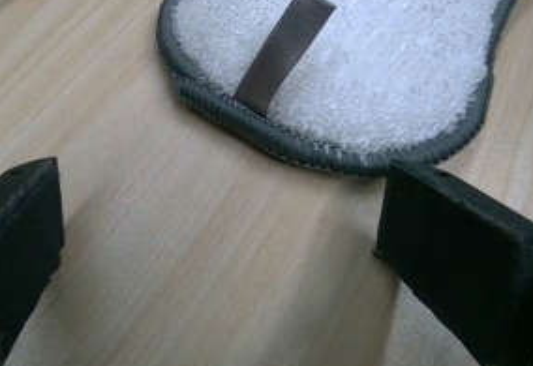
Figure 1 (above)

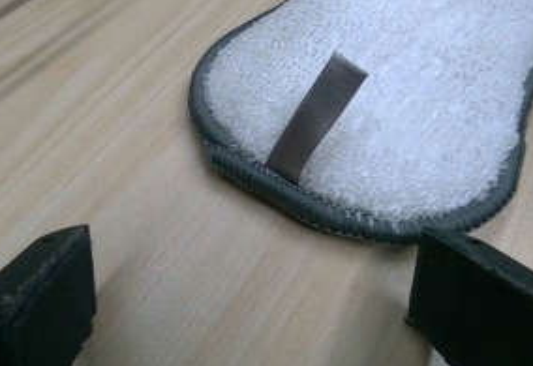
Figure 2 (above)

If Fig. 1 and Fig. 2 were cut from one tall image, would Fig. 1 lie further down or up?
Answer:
Down.
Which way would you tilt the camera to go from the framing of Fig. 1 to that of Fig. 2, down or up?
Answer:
Up.
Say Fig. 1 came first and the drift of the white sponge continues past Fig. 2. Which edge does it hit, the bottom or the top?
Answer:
The bottom.
